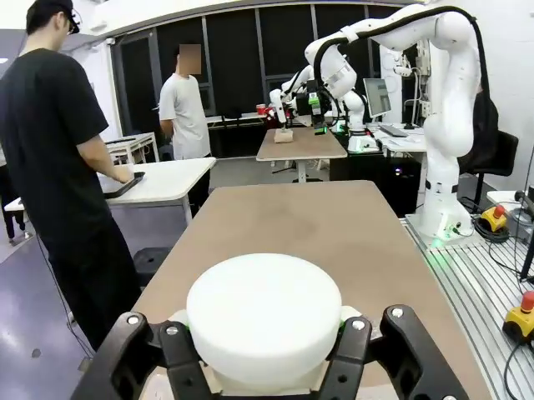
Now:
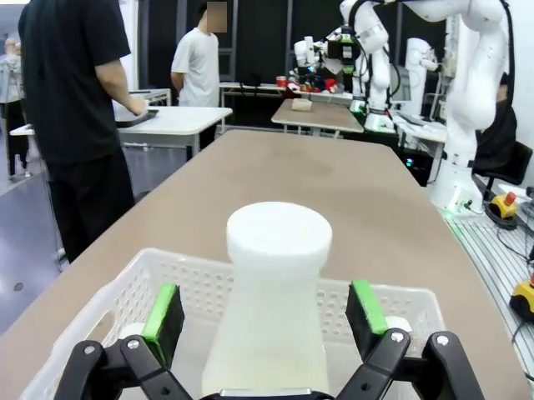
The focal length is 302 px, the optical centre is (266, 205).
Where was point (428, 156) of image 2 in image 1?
[415, 161]
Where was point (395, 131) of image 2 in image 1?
[378, 148]
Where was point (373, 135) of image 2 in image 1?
[357, 157]
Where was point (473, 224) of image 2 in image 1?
[464, 246]
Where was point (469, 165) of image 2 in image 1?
[453, 190]
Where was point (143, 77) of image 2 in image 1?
[126, 123]
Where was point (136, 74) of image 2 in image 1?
[118, 120]
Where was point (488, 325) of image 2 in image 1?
[468, 379]
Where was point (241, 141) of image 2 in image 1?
[228, 203]
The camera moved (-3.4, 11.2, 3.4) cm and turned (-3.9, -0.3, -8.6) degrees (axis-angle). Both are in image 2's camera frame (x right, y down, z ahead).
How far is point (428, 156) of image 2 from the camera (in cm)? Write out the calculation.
Match in image 1: (415, 161)
Lens distortion: too large to triangulate
Depth by eye ≈ 259.7 cm
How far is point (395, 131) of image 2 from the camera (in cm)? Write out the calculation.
Match in image 1: (378, 148)
Lens distortion: too large to triangulate
Depth by eye ≈ 189.5 cm
